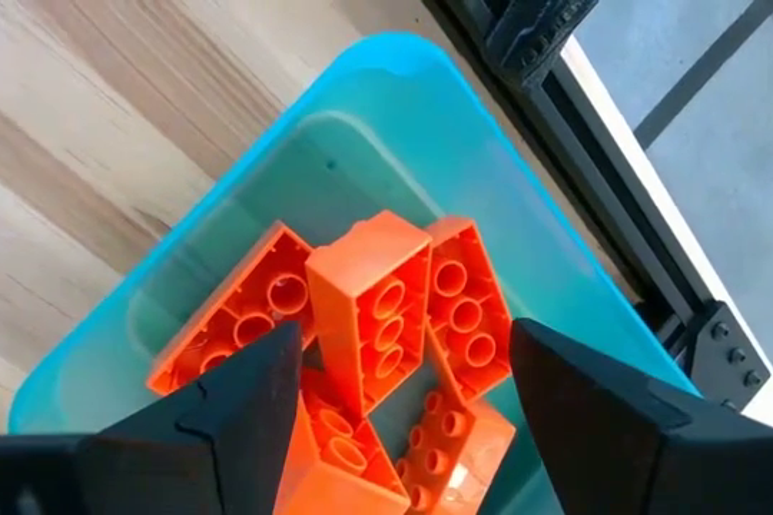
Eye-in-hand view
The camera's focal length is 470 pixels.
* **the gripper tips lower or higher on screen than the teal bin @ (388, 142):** Lower.
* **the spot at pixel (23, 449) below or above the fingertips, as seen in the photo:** Below.
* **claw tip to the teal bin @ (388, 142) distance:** 0.090 m.
